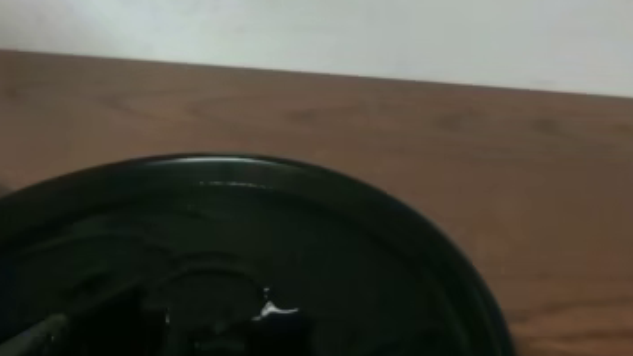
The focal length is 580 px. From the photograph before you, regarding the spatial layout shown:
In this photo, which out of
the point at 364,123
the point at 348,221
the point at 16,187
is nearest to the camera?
the point at 348,221

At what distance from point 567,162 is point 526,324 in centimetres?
19.4

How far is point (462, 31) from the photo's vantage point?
570 millimetres

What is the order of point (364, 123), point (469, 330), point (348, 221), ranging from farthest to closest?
point (364, 123) → point (348, 221) → point (469, 330)

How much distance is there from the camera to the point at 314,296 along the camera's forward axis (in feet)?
1.128

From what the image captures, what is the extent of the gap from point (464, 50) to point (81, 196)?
1.261 feet

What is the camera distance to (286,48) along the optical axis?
625mm

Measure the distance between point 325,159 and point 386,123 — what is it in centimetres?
8.4

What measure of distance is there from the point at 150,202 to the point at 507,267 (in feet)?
0.816

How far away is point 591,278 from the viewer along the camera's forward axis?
1.151 feet

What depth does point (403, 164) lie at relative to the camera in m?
0.469

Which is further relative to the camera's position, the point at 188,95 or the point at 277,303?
the point at 188,95

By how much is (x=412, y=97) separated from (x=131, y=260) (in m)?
0.323

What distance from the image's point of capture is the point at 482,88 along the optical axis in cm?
59.2

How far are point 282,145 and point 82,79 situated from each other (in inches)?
10.36

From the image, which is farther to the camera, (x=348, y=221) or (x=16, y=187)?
(x=16, y=187)

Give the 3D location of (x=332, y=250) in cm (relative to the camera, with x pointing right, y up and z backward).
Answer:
(1.1, -4.6, -37.6)

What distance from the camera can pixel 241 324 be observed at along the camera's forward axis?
1.074 ft

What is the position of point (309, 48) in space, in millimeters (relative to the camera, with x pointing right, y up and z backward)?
(-7, 140, -618)

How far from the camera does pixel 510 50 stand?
569 mm

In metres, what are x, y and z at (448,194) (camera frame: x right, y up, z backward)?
(0.100, -0.012, -0.431)

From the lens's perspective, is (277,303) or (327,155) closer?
(277,303)

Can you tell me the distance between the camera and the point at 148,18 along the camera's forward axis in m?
0.640
